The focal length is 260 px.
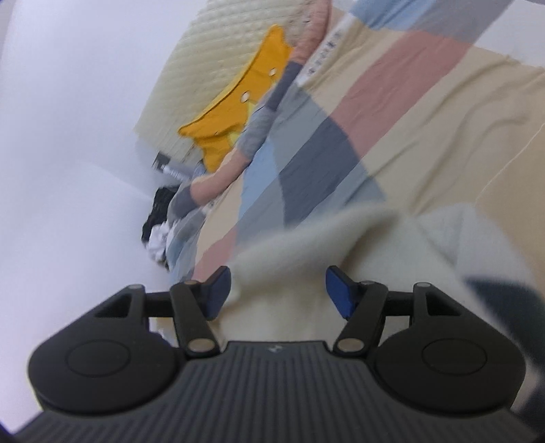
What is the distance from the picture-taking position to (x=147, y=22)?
87.0 centimetres

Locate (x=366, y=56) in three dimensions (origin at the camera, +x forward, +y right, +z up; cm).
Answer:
(41.3, 19.2, 33.5)

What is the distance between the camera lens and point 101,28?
0.83 meters

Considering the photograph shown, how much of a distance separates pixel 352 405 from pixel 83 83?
1.77 meters

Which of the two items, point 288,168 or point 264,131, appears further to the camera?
point 264,131

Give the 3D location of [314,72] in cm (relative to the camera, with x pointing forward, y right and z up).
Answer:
(55.9, 10.4, 37.5)

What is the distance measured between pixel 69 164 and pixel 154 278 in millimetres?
1008

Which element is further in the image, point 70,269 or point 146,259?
point 146,259

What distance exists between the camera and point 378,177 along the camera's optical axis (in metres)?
0.27

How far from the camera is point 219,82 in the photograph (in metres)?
1.01

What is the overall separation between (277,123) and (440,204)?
0.56 meters

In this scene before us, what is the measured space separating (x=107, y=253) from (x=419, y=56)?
159.5 centimetres

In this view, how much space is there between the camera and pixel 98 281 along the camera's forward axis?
112.4 cm

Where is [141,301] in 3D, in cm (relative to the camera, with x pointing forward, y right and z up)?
(7.3, -4.4, -2.7)

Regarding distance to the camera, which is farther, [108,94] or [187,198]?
[108,94]

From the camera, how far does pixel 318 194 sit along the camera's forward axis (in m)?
0.38

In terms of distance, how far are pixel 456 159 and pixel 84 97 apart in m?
1.78

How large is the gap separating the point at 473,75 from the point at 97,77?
1.67 meters

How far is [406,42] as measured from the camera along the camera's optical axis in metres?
0.32

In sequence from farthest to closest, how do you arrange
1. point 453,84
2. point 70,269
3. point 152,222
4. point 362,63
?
1. point 152,222
2. point 70,269
3. point 362,63
4. point 453,84

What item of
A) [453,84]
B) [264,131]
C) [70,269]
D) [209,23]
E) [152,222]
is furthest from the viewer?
[152,222]

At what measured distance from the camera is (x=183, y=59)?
946mm

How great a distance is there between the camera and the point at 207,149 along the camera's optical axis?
106.1 centimetres
